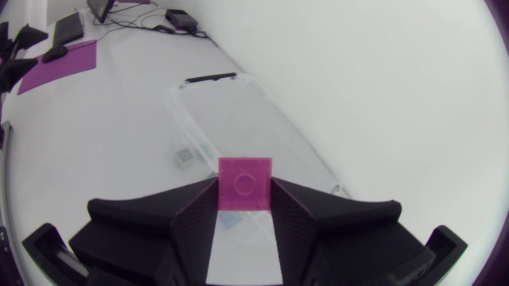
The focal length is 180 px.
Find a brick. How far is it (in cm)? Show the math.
Pixel: (245, 184)
Endpoints: (244, 157), (244, 210)
Apparent size = 210 − 157 = 53 px
True size ≈ 2.9 cm
Depth = focal length × true size / apparent size = 180 × 2.9 / 53 = 9.8 cm
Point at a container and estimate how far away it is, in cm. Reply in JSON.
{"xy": [239, 112], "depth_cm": 38.3}
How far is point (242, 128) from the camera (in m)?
0.39
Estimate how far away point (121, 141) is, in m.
0.32
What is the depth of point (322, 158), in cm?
58.2
